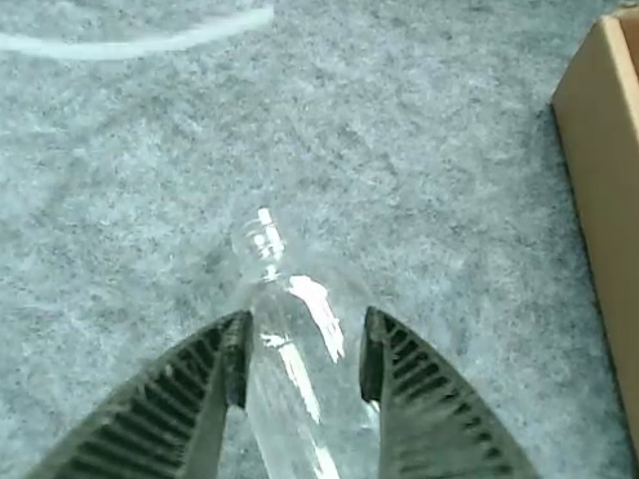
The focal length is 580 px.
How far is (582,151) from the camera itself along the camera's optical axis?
0.189 metres

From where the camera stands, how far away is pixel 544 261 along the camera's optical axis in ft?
0.619

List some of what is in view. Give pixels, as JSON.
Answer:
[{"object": "clear open-necked bottle", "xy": [297, 376]}]

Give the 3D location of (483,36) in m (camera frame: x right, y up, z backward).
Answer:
(0.063, 0.078, -0.224)

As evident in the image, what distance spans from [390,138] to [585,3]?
0.106m

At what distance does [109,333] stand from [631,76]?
16.8 centimetres

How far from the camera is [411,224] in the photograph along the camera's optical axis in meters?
0.191

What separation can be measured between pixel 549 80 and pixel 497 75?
0.019 meters

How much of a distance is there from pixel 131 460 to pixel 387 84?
0.165 m

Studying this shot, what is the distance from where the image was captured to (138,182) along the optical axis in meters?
0.191

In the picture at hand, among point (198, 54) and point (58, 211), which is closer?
point (58, 211)

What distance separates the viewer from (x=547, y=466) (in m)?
0.164

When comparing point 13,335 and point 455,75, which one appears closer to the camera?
point 13,335

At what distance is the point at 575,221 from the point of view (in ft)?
0.640

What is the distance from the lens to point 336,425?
0.542ft

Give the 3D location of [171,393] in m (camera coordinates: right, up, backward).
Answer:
(-0.025, -0.026, -0.100)

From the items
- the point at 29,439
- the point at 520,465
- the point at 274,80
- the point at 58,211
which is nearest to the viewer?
the point at 520,465

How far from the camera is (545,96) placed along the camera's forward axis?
215 millimetres
